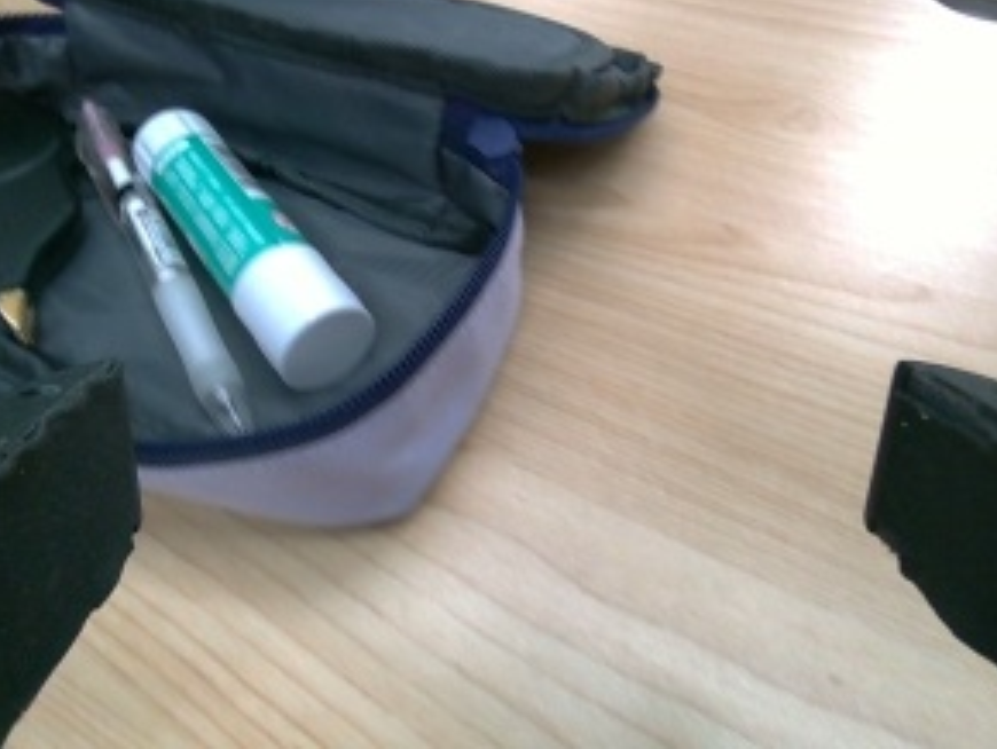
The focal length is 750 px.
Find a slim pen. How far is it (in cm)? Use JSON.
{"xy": [214, 379], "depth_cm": 18.3}
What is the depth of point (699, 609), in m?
0.153
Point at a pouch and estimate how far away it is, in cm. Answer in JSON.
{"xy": [376, 87], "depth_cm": 19.4}
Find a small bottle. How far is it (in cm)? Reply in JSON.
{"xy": [304, 317], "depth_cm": 16.9}
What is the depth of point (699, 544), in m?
0.161
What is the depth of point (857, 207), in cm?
21.2
